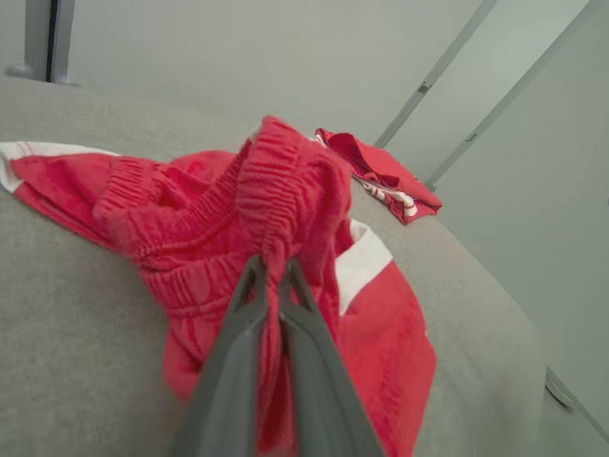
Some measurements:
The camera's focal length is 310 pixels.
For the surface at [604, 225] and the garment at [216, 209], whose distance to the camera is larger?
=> the surface at [604, 225]
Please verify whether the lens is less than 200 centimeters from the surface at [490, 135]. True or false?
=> true
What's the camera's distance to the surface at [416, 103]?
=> It's roughly 1.138 meters from the lens.
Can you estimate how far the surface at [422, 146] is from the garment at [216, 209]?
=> I get 1.248 meters.
